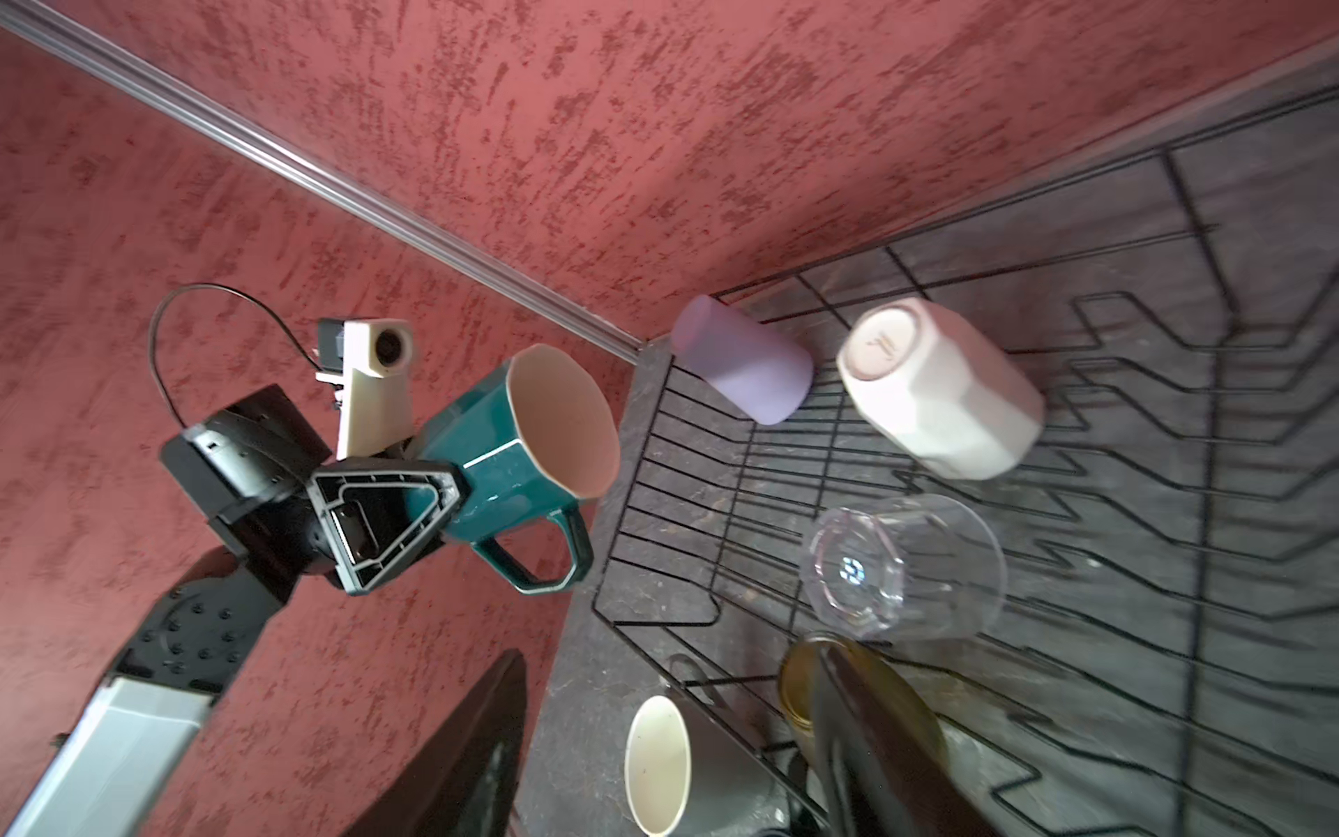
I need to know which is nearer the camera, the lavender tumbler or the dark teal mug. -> That would be the dark teal mug.
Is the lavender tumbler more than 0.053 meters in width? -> Yes.
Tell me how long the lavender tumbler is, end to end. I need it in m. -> About 0.144 meters, I think.
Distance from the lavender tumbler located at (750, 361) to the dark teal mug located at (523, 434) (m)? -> Roughly 0.276 meters in a straight line.
